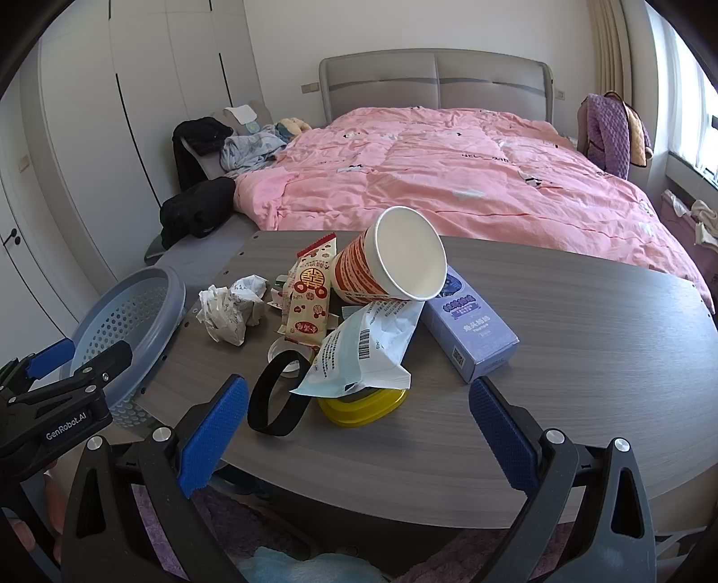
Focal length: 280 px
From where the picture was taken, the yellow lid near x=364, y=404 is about 178 mm away.
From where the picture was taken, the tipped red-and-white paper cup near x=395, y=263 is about 207 mm away.
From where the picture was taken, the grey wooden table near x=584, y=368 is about 177 mm away.
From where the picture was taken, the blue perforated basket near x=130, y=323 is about 375 mm away.
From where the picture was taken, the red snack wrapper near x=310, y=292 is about 228 mm away.
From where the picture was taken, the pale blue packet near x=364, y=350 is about 162 mm away.
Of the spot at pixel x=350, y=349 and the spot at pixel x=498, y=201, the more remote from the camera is the spot at pixel x=498, y=201.
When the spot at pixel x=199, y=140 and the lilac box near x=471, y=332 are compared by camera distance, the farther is the spot at pixel x=199, y=140.
